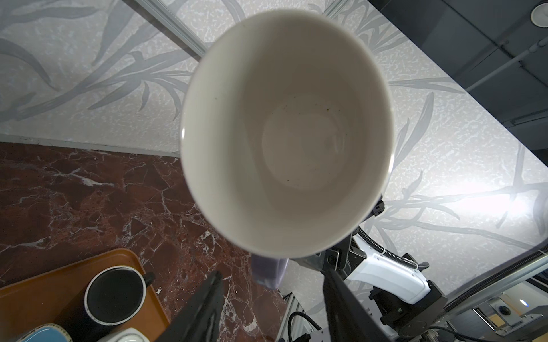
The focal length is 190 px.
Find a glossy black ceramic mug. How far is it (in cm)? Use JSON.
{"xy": [109, 302], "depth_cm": 27.8}
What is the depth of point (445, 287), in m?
0.665
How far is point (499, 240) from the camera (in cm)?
62.1
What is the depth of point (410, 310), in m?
0.370
